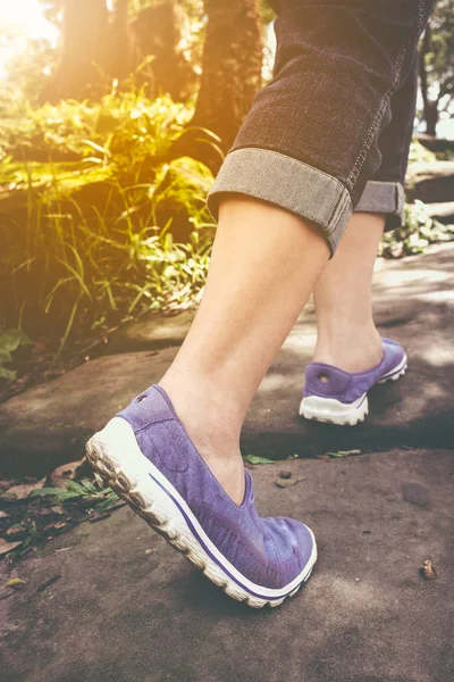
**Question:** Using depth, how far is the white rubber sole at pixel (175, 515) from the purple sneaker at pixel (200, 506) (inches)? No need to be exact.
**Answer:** 1 inch

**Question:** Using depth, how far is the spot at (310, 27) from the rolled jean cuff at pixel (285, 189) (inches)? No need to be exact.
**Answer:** 6 inches

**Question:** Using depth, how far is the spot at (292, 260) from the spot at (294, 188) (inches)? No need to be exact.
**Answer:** 3 inches

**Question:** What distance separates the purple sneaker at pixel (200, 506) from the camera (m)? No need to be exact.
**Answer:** 0.81 meters

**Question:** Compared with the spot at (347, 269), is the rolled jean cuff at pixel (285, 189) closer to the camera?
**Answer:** yes

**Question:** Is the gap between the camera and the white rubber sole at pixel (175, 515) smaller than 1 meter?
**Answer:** yes

